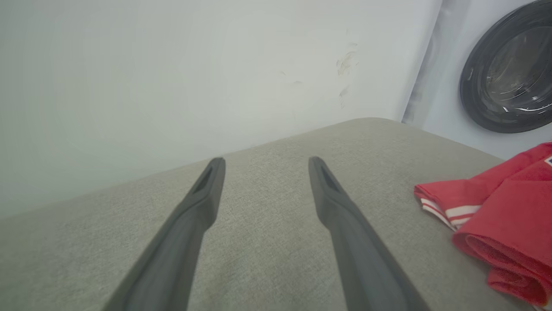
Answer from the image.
3D dist the washing machine door located at 509,73 to the garment located at 505,212 - 0.83 meters
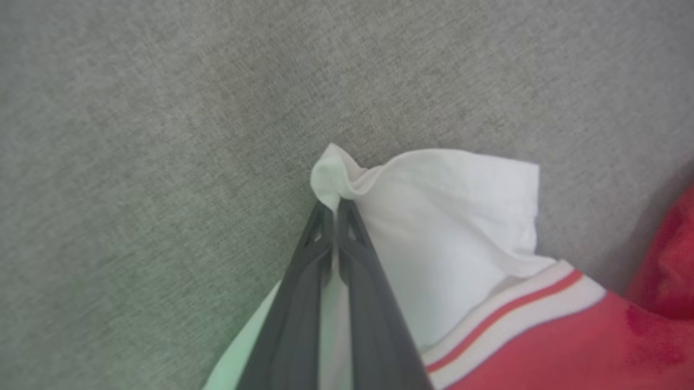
3D dist pixel 179,294 to pixel 478,101 - 0.12 meters
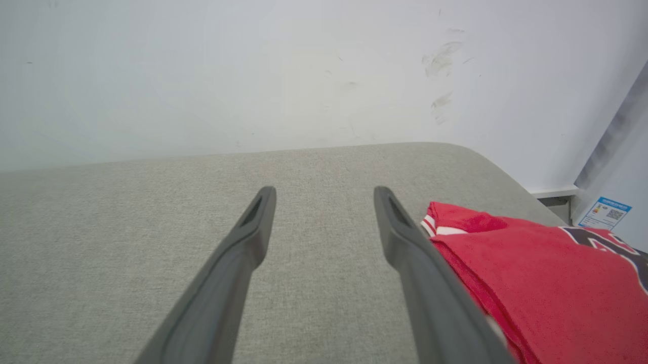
3D dist the garment located at 536,273 to the pale wall located at 252,76 - 0.53 meters
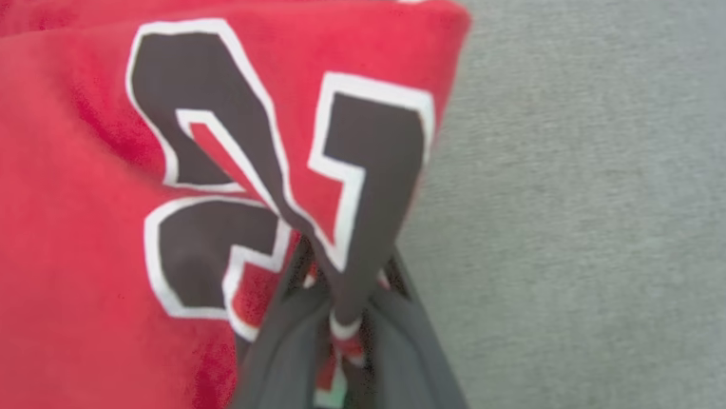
3D dist pixel 651,143 to pixel 465,181 - 0.08 meters
